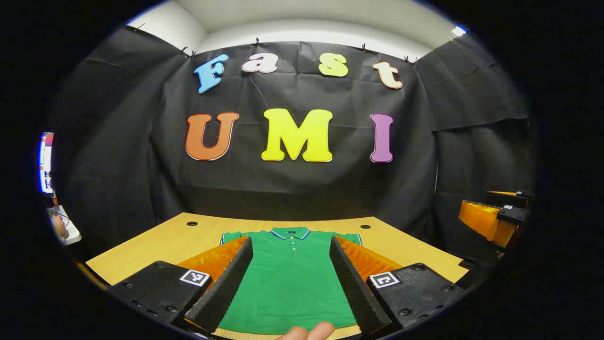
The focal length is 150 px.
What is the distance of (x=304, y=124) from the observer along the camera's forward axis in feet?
2.158

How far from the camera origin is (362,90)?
0.661 meters

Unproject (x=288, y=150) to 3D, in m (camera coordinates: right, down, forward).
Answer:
(-0.049, -0.111, 0.656)

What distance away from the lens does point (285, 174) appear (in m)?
0.670

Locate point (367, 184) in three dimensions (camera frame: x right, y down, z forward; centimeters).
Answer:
(34.3, 6.8, 71.1)

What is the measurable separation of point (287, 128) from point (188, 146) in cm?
52.0

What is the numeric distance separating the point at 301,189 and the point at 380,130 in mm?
529

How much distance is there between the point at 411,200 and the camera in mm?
690

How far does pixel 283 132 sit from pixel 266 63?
46.9 centimetres

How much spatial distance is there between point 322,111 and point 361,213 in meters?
0.615

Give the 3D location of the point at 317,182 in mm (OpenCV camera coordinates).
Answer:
(82, 53, 680)

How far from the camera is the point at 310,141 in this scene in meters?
0.661

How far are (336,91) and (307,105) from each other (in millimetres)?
183

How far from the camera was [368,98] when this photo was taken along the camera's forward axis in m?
0.666

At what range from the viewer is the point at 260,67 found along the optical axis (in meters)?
0.586

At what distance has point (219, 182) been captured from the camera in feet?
2.142

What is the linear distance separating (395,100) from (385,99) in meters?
0.072

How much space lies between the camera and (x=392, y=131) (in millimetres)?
683
